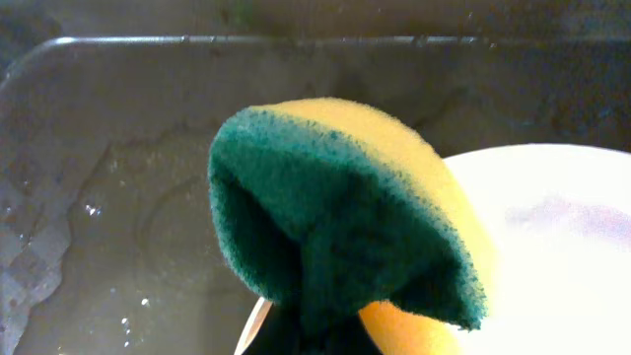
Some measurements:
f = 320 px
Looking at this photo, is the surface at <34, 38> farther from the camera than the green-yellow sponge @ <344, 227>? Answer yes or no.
Yes.
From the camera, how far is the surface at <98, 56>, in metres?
0.116 metres.
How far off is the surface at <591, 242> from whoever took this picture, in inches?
4.2 inches.
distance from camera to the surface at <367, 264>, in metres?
0.071 metres.
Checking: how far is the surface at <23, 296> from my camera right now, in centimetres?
12.0 centimetres.
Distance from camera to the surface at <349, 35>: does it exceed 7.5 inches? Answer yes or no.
No.
